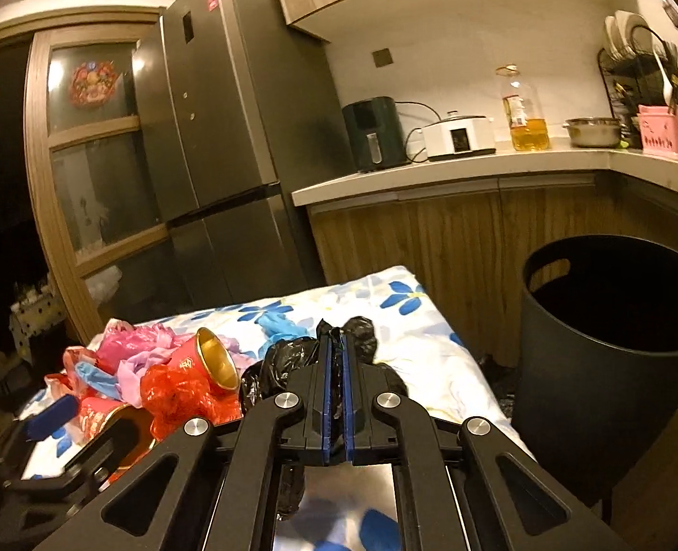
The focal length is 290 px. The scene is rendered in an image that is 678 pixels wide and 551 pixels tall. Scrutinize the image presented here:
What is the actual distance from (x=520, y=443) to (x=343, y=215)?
2.665ft

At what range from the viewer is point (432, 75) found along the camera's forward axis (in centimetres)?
100.8

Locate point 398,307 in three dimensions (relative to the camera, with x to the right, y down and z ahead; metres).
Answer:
(0.081, 0.044, 0.391)

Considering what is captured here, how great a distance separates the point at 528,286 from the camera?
0.774 ft

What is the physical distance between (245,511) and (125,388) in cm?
25.8

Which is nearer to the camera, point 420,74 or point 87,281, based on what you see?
point 87,281

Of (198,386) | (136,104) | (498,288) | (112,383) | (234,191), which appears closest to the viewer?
(198,386)

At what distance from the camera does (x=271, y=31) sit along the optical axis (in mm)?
794

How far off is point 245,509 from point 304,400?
44mm

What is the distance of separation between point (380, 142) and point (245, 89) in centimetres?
53.0

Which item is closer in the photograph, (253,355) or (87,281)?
(253,355)

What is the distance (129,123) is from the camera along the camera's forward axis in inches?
38.96

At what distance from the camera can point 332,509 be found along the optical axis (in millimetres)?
139

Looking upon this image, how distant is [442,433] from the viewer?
0.072 meters

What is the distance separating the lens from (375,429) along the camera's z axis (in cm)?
7.3

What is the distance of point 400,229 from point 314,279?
356mm

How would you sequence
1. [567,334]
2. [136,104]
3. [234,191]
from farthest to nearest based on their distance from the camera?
[136,104], [234,191], [567,334]

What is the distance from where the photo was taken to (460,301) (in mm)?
832

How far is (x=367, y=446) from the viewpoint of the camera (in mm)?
67

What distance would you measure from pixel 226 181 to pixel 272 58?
0.496 metres

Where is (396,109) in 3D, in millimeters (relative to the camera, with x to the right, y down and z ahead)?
(262, -745, 1136)

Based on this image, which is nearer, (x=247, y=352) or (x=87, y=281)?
(x=247, y=352)

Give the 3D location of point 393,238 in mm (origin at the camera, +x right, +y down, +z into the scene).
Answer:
(161, -111, 852)
